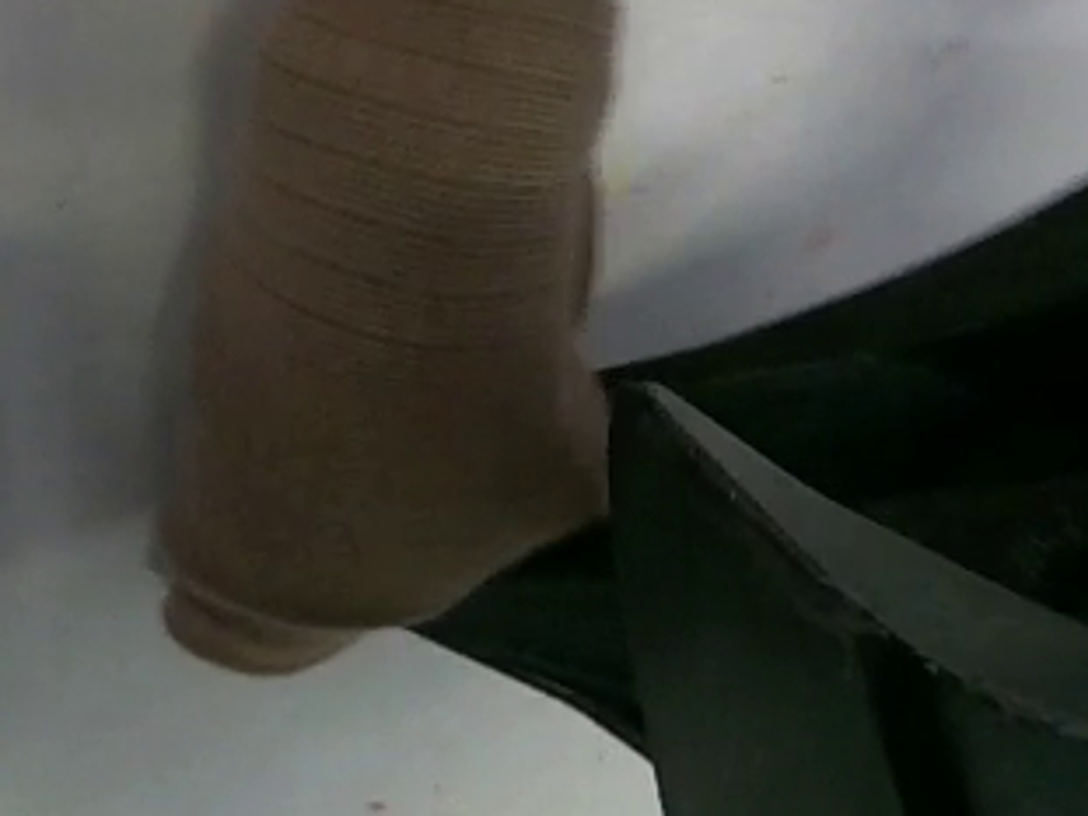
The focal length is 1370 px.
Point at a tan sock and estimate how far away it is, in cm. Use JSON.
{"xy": [400, 411], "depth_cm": 14.3}
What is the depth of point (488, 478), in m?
0.147
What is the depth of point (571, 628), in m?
0.173
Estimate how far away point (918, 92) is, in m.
0.232
